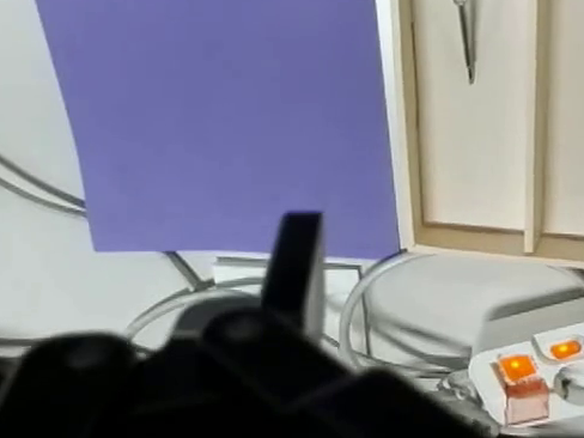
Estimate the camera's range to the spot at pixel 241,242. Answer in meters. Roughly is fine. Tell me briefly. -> Estimated at 0.72 metres.
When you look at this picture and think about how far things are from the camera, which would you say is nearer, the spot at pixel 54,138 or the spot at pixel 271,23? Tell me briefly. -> The spot at pixel 271,23, I think.
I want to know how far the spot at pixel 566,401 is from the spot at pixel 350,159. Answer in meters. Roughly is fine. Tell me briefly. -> Looks like 0.24 metres.
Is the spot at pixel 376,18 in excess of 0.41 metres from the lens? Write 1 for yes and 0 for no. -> 1
